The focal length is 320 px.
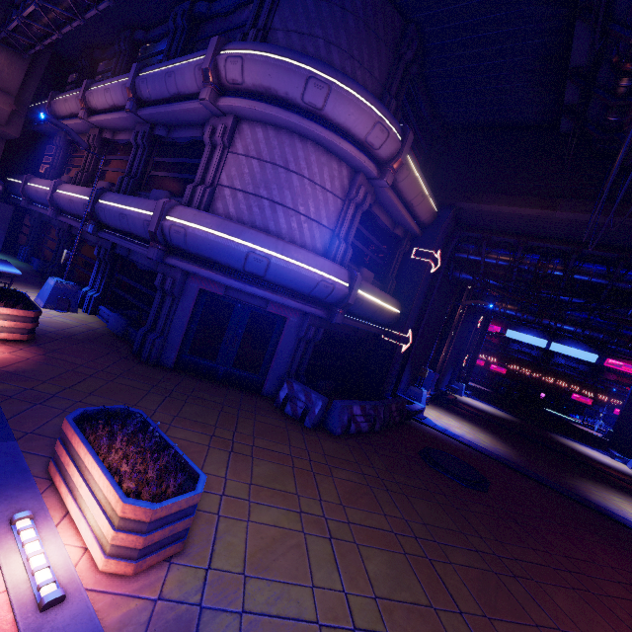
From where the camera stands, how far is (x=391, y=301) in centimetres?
1302

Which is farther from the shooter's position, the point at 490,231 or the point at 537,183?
the point at 490,231

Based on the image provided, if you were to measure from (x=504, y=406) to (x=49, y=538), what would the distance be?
35146mm

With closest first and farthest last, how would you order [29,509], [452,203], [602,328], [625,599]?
[29,509] < [625,599] < [452,203] < [602,328]

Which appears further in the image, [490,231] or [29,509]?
[490,231]

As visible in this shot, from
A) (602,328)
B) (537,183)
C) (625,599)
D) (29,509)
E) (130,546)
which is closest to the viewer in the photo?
(130,546)

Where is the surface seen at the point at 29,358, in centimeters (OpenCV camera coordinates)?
(-651, 97, 717)

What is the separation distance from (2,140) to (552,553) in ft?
94.8

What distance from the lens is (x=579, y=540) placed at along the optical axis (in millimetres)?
7859

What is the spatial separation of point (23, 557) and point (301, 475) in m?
4.25

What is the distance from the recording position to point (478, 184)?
12875 millimetres

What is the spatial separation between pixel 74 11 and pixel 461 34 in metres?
13.2

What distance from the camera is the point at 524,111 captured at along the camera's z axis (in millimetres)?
11758

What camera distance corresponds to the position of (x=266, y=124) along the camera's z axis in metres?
9.03

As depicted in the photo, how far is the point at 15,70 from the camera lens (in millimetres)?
16094

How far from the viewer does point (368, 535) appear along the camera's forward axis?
5.30m

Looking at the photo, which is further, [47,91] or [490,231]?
[47,91]

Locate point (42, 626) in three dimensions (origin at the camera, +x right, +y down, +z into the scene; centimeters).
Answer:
(-232, 264, 268)

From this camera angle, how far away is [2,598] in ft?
9.15

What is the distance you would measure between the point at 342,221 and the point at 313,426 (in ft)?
20.7

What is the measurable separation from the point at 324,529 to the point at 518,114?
15098 mm

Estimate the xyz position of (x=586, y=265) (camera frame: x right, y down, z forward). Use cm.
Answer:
(1169, -220, 1368)

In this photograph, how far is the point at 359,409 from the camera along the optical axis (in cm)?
980
